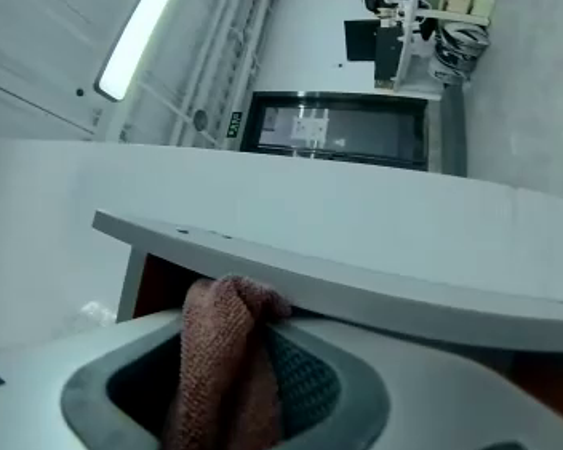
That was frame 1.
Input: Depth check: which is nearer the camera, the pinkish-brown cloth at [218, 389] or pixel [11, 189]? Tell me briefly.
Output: It looks like the pinkish-brown cloth at [218, 389] is nearer.
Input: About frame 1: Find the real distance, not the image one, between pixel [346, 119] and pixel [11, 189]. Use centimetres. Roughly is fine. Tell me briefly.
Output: Best guess: 322 centimetres.
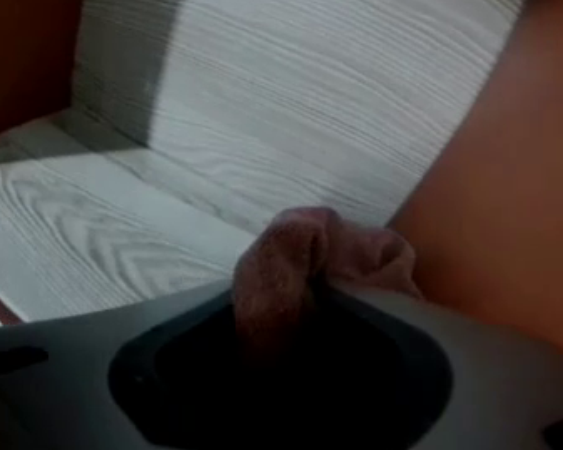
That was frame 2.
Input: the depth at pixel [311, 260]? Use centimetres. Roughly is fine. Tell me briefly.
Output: Around 9 centimetres.
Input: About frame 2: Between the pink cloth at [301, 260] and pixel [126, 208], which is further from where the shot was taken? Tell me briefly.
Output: Pixel [126, 208] is the farther one.
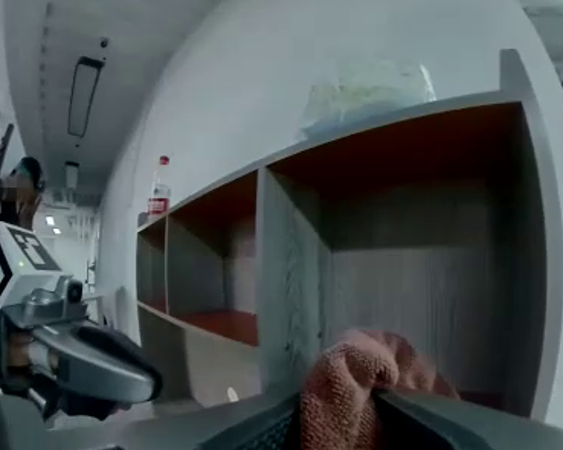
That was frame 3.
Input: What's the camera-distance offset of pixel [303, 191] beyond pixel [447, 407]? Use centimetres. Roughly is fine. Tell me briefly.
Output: That's about 26 centimetres.
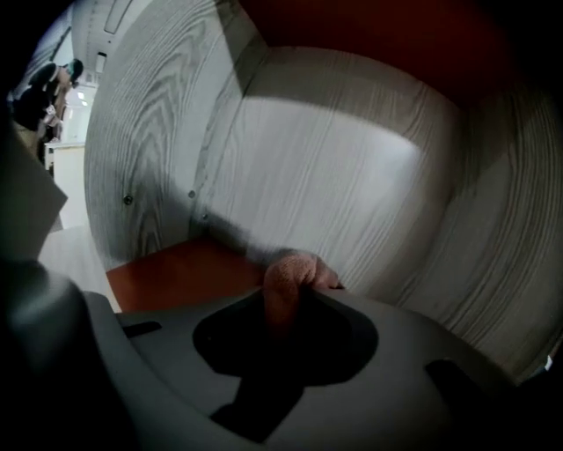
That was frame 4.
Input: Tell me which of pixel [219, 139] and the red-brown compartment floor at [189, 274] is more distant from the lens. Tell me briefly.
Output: pixel [219, 139]
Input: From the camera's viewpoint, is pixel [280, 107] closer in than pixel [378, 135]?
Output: no
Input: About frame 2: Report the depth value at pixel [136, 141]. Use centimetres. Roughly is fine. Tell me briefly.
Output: It's roughly 17 centimetres from the lens.
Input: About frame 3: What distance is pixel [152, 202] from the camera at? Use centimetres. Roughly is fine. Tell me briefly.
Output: Maybe 73 centimetres.
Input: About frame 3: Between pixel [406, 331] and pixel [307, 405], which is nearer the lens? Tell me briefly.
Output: pixel [307, 405]
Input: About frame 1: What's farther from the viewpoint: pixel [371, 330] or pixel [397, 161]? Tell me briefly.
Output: I think pixel [397, 161].
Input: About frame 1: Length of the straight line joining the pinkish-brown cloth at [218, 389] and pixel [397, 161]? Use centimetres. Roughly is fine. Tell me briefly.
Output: About 314 centimetres.
